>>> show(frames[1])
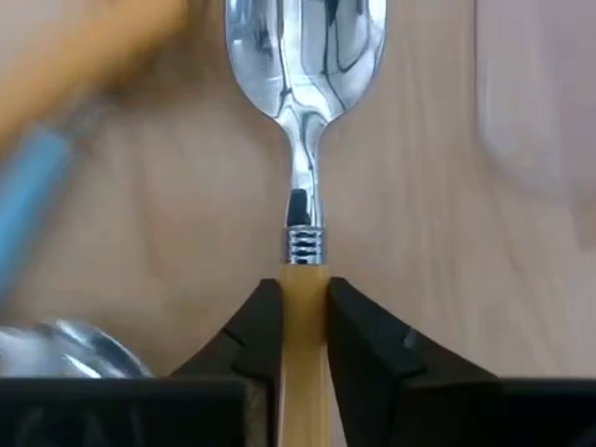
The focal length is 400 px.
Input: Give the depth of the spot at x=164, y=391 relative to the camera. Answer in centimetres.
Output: about 3.3 centimeters
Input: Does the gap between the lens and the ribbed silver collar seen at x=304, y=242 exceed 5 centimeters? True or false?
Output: true
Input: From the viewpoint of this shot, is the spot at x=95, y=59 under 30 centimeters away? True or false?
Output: true
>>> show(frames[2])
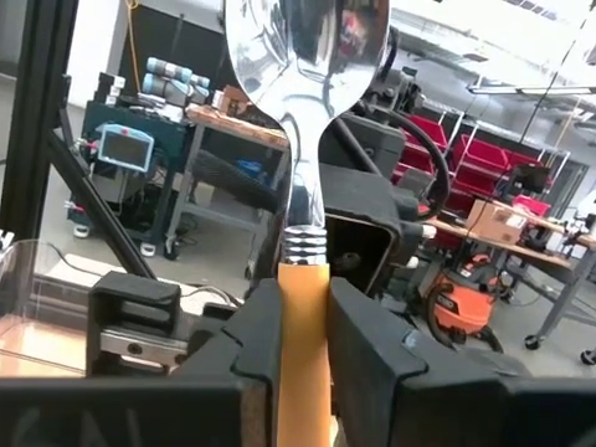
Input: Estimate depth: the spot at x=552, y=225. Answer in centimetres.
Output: about 321.5 centimeters
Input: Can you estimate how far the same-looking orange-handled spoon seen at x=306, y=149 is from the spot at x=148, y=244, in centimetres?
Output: about 265.5 centimeters
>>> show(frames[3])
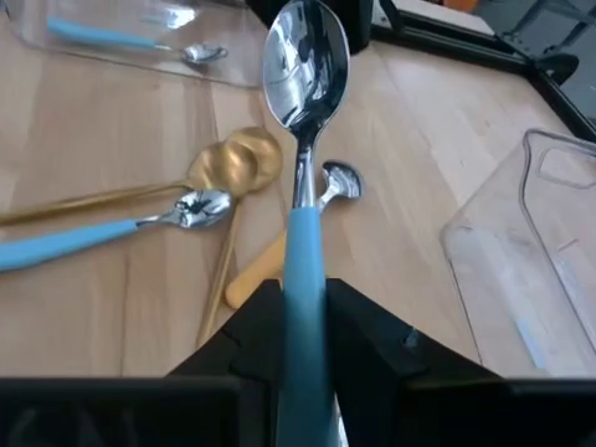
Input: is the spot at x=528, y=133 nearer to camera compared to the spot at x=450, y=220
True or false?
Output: true
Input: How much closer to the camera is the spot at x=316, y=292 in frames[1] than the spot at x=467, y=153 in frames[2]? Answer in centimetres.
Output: 409.4 centimeters
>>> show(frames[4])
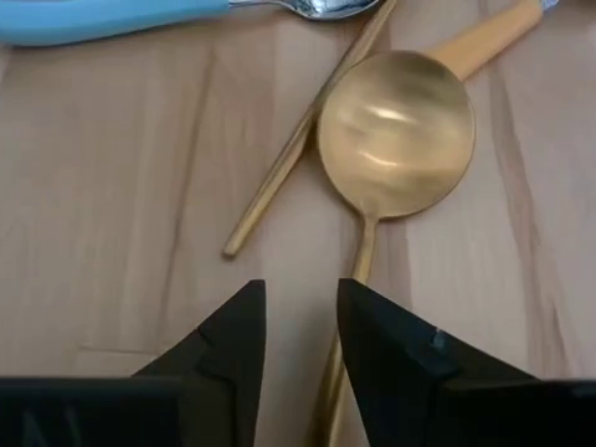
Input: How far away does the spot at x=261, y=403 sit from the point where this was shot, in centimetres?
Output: about 10.3 centimeters
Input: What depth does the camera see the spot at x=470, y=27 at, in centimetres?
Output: about 15.8 centimeters
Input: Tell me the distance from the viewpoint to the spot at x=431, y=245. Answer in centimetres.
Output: about 12.8 centimeters
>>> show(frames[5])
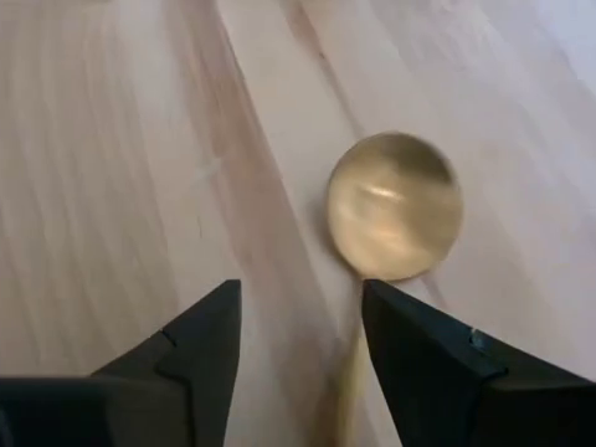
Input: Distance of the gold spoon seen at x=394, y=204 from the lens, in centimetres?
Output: about 14.4 centimeters
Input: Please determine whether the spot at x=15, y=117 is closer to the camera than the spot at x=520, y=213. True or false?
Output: true
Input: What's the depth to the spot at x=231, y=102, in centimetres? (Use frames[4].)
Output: about 13.5 centimeters
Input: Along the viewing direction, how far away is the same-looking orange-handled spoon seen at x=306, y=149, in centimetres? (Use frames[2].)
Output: about 10.5 centimeters
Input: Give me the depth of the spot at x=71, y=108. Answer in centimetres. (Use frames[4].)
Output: about 12.4 centimeters
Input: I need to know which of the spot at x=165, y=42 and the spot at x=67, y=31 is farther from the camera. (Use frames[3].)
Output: the spot at x=165, y=42
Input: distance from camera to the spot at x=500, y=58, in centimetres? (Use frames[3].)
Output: about 63.8 centimeters
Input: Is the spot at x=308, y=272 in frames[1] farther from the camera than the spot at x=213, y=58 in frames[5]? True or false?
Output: false
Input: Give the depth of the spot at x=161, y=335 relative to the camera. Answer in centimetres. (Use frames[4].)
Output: about 10.4 centimeters
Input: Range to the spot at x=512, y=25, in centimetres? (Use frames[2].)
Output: about 461.3 centimeters
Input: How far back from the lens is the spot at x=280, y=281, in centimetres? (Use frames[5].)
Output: about 13.3 centimeters
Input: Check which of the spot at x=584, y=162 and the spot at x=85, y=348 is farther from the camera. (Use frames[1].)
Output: the spot at x=584, y=162
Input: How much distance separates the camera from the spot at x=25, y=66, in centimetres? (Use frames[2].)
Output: about 37.9 centimeters
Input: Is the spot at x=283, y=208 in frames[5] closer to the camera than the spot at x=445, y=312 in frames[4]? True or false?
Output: false
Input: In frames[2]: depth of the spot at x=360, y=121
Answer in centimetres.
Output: about 21.2 centimeters
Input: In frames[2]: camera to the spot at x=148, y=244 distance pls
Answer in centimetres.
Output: about 256.3 centimeters
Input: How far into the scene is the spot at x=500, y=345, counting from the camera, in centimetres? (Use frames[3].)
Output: about 31.6 centimeters
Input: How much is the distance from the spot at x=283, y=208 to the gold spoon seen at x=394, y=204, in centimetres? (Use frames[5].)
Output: about 3.9 centimeters
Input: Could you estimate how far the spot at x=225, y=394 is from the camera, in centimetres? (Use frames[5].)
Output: about 8.3 centimeters
